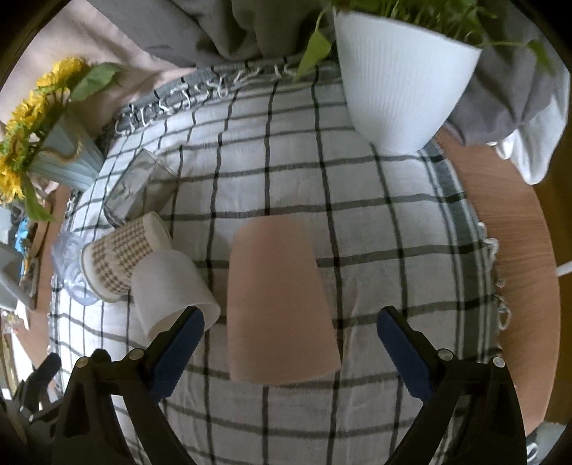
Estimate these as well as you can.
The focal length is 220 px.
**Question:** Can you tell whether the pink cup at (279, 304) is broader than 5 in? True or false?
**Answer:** false

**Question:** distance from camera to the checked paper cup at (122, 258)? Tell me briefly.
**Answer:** 6.3 in or so.

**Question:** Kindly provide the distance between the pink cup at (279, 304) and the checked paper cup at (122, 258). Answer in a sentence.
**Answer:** I get 6.1 in.

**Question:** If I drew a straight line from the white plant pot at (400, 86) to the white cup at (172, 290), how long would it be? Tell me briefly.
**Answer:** Straight line: 9.3 in.

